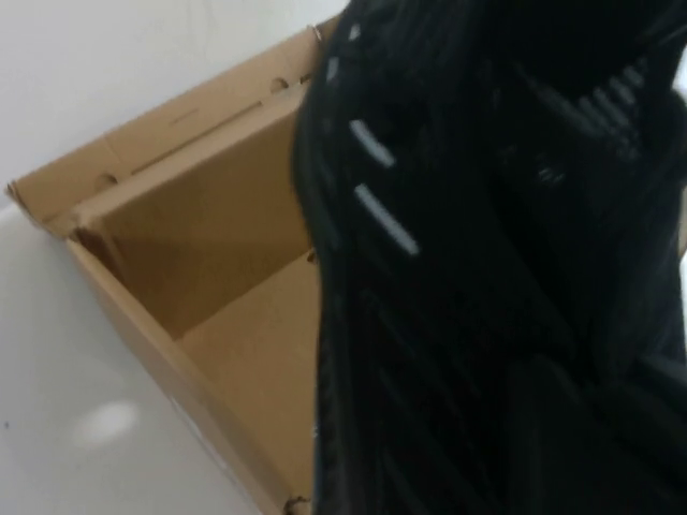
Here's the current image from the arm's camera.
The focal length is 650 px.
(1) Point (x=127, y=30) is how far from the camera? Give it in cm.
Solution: 58 centimeters
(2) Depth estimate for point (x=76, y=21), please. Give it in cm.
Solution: 55 centimeters
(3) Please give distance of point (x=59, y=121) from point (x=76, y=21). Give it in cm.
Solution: 9 centimeters
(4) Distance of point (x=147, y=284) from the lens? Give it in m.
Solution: 0.42 meters
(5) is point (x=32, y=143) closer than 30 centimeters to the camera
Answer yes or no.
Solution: no
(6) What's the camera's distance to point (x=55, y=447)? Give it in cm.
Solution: 42 centimeters
